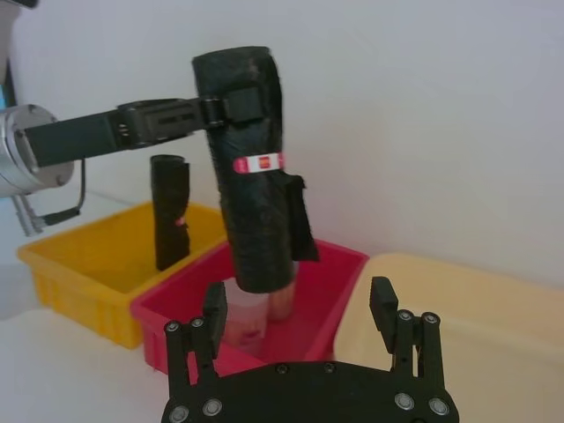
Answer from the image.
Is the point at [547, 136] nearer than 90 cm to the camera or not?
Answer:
yep
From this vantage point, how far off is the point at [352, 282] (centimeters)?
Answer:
39.1 cm
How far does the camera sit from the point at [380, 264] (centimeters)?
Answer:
45.1 cm
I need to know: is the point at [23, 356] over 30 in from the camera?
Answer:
nope
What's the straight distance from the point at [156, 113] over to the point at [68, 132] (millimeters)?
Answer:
58 mm
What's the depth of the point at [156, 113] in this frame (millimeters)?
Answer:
191 mm
